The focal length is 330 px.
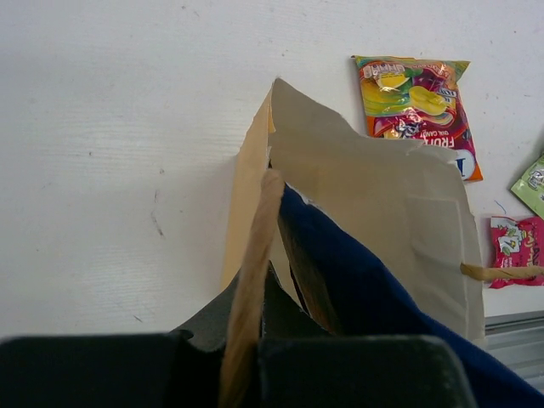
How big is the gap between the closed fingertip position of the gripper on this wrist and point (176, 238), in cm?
17.7

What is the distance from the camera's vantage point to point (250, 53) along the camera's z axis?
31.9 centimetres

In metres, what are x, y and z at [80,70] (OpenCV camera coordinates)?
(-0.169, -0.117, 0.281)

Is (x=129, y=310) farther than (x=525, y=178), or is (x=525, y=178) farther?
(x=525, y=178)

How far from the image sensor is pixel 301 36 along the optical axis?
1.090ft

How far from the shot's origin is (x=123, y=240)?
0.292 m

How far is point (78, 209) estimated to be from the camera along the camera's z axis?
0.926ft

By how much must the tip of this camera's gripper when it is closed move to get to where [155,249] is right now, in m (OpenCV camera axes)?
(-0.103, 0.014, 0.151)

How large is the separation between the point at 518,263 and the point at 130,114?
1.492ft

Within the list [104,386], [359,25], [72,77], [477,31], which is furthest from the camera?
[477,31]

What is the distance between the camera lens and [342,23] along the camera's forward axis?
344 mm

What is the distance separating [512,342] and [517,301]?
51 mm

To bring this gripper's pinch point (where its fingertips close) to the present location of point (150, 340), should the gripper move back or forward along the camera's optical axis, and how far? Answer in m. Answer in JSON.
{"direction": "back", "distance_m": 0.114}

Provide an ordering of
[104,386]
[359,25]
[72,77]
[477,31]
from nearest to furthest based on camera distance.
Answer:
[104,386], [72,77], [359,25], [477,31]

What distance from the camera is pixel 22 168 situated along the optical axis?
0.889 feet

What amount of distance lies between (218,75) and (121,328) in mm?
248

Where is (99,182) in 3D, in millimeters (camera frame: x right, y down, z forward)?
(-155, -21, 286)

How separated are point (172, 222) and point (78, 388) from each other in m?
0.283

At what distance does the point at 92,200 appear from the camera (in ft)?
0.935

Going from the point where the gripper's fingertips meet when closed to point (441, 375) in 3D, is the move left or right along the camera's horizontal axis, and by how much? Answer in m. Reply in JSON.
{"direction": "right", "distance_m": 0.024}

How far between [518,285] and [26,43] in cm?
57.8

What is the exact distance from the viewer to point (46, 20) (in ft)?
0.897

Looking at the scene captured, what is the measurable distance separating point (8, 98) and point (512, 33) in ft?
1.767

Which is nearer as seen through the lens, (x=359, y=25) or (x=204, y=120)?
(x=204, y=120)

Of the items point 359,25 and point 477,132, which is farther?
point 477,132

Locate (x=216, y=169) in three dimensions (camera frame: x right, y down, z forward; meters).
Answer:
(-0.058, -0.035, 0.312)

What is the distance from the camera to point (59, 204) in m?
0.278
